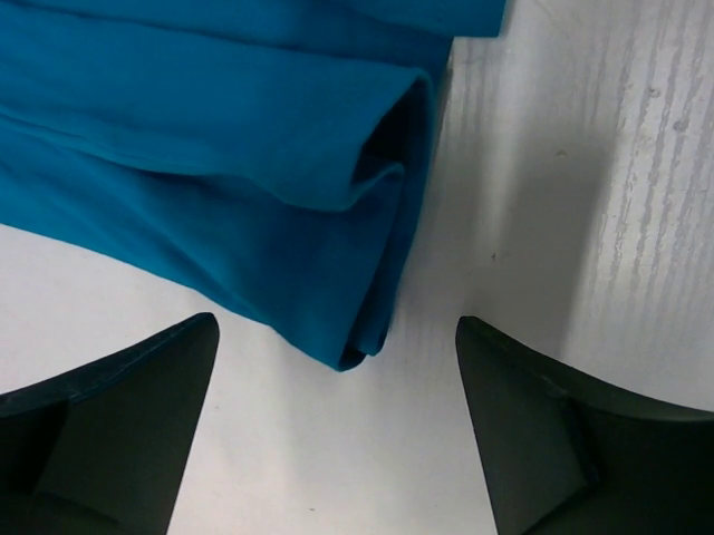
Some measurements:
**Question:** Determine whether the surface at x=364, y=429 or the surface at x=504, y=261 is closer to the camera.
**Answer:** The surface at x=504, y=261

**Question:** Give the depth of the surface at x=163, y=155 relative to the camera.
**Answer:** 133 mm

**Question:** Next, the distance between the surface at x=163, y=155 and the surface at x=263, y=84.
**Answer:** 38 mm

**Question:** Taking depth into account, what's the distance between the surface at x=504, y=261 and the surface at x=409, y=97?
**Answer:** 58 mm

